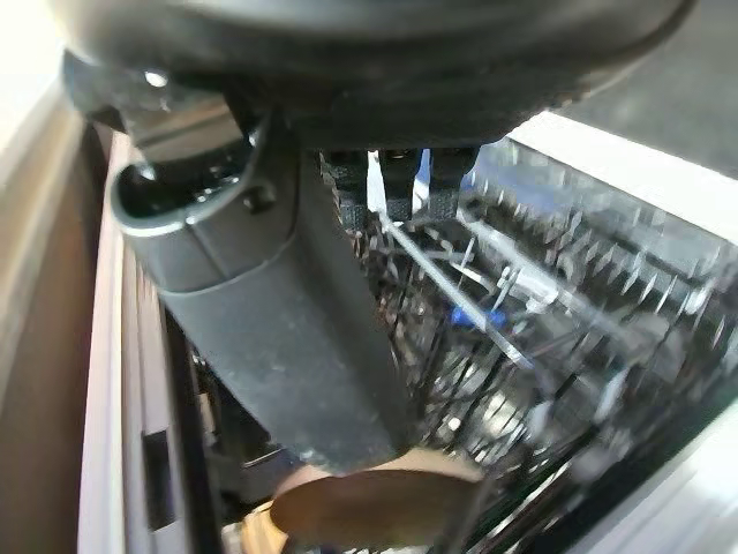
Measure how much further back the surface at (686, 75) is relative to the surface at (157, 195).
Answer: 15.3 cm
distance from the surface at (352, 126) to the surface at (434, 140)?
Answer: 1.9 cm
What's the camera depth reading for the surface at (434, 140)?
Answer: 7.2 cm
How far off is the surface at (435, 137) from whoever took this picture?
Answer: 7.0 cm
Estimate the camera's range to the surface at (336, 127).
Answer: 6.3 cm
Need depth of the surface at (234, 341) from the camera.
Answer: 6.1 cm
